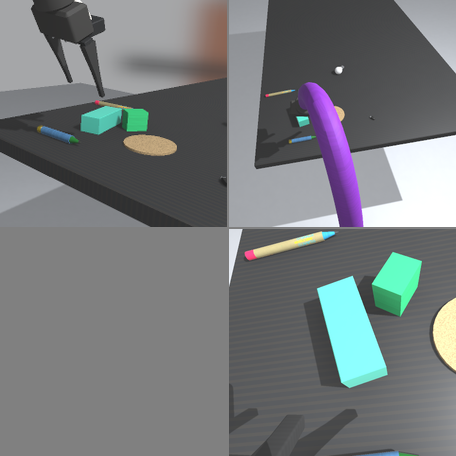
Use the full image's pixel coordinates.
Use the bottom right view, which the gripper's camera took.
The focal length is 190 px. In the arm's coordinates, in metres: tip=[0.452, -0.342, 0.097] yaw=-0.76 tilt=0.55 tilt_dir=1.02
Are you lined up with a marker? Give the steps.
Marker: at (288, 245)
Going straight down, the gripper lands at: (392, 419)
Offset right in the picture ≈ -0.142 m
Offset up in the picture ≈ 0.241 m
Picture right, in the arm's axes = (cos(yaw), sin(yaw)) = (cos(-0.76), sin(-0.76)) = (0.725, -0.689)
Picture up, in the arm's axes = (-sin(yaw), cos(yaw)) = (0.689, 0.725)
Move = offset right × picture right + offset up × picture up = -0.142 × (0.725, -0.689) + 0.241 × (0.689, 0.725) = (0.063, 0.273) m
Target = tip + move = (0.452, -0.342) + (0.063, 0.273) = (0.515, -0.069) m
Distance to move = √(0.063² + 0.273²) = 0.280 m
Lined up (within 0.02 m)? 0.280 ≥ 0.02, so no
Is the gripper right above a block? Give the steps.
Block: at (351, 333)
Going straight down, the gripper lands at: (392, 419)
Offset right in the picture ≈ -0.036 m
Offset up in the picture ≈ 0.078 m
Picture right, in the arm's axes = (cos(yaw), sin(yaw)) = (cos(-0.76), sin(-0.76)) = (0.725, -0.689)
Picture up, in the arm's axes = (-sin(yaw), cos(yaw)) = (0.689, 0.725)
Move = offset right × picture right + offset up × picture up = -0.036 × (0.725, -0.689) + 0.078 × (0.689, 0.725) = (0.028, 0.081) m
Target = tip + move = (0.452, -0.342) + (0.028, 0.081) = (0.480, -0.261) m
Distance to move = √(0.028² + 0.081²) = 0.086 m
Lined up (within 0.02 m)? 0.086 ≥ 0.02, so no
